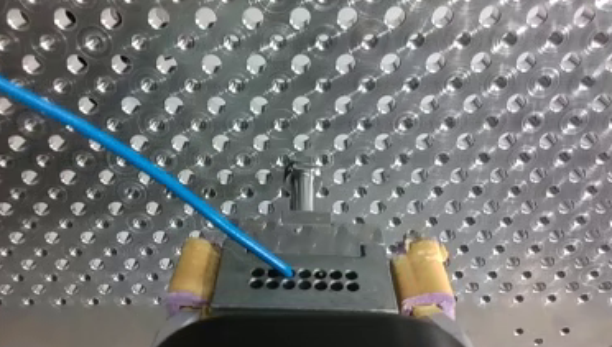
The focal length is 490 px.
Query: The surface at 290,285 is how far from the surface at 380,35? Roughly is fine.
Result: Roughly 12 cm
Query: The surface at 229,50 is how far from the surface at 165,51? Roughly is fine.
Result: Roughly 3 cm
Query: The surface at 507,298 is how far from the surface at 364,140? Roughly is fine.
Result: Roughly 15 cm
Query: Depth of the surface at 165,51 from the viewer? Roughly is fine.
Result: Roughly 22 cm
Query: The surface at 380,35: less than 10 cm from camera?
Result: No
